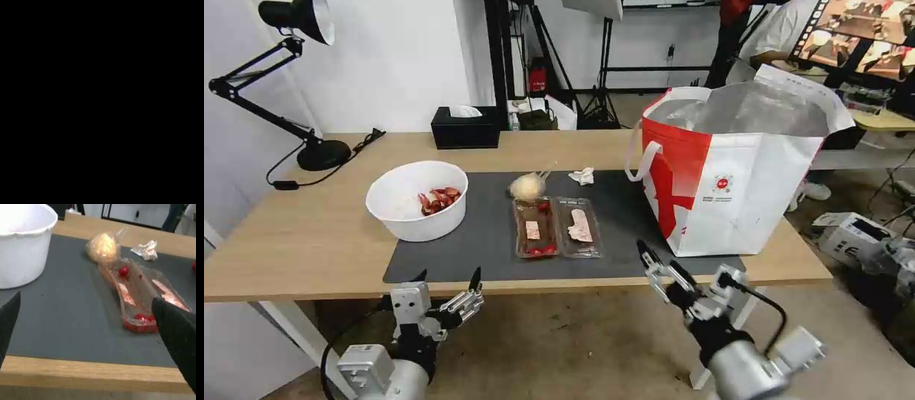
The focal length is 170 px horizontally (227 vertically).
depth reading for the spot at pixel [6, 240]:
251 mm.
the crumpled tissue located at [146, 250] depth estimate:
570 mm.
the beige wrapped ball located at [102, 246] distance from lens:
454 mm.
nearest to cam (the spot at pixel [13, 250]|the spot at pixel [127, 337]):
The spot at pixel [13, 250].
